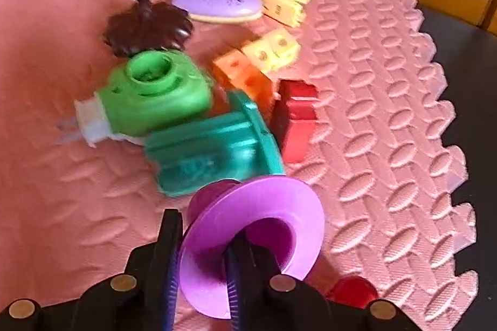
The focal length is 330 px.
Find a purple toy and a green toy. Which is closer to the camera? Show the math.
Purple toy: at (204, 1), depth ≈ 25.3 cm
Green toy: at (159, 91), depth ≈ 17.8 cm
Depths: 17.8 < 25.3
Closer: green toy
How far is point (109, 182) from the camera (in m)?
0.18
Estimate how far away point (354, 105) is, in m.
0.21
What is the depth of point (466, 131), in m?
0.20
